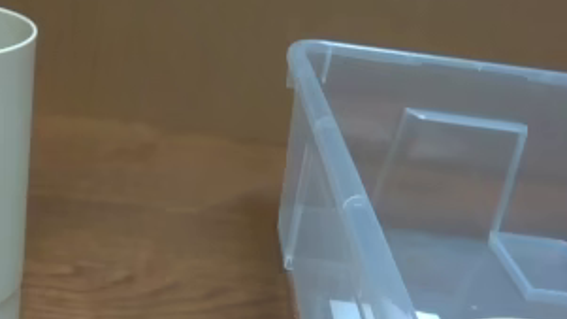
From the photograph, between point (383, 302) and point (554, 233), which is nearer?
point (383, 302)

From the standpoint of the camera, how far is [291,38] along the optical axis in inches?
23.02

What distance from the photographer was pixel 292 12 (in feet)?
1.884

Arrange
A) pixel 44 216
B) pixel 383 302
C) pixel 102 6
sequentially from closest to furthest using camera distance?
pixel 383 302 < pixel 44 216 < pixel 102 6

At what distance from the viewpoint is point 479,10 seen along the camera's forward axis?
0.589 metres

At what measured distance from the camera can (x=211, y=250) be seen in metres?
0.433

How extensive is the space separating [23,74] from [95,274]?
0.566 feet

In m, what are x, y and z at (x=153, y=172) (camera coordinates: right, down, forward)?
(-0.113, 0.011, 0.520)

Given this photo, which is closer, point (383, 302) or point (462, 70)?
point (383, 302)

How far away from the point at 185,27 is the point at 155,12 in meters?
0.031

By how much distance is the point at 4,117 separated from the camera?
0.243m

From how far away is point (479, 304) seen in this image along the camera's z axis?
1.428 ft

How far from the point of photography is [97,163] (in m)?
0.518

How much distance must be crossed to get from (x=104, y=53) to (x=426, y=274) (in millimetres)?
349

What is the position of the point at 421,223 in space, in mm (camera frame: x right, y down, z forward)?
(105, 51, 505)

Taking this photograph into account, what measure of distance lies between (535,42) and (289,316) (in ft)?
1.210

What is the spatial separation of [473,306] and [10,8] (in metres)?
0.465

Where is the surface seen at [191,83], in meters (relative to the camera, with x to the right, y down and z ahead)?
(-0.091, -0.073, 0.596)

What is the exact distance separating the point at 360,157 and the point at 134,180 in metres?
0.183

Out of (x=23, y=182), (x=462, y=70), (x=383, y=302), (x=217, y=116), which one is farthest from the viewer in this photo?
(x=217, y=116)

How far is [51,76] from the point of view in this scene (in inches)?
22.91

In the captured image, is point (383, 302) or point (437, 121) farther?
point (437, 121)

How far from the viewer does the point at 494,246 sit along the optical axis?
50.9cm
